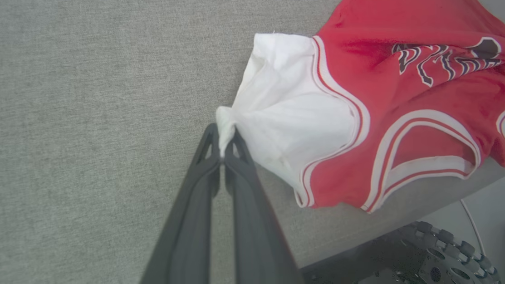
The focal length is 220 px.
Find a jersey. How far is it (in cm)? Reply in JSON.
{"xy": [395, 17], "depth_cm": 24.3}
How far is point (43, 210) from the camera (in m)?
0.145
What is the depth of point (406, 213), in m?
0.217
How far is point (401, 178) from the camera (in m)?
0.204
